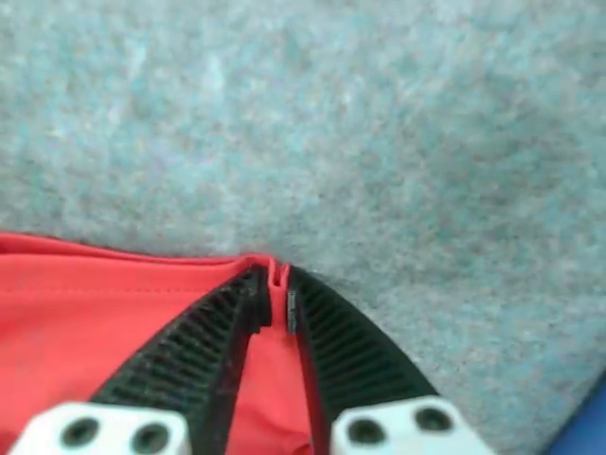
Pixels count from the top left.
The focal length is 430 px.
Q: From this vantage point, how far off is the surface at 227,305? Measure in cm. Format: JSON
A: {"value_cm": 10.7}
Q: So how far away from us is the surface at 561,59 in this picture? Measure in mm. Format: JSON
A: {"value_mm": 84}
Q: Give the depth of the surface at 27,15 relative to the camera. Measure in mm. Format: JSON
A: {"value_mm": 84}
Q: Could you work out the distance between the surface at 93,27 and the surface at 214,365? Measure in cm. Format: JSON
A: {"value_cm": 7.2}
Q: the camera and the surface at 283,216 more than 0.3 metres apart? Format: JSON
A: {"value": false}
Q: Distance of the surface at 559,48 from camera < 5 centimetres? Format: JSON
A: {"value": false}
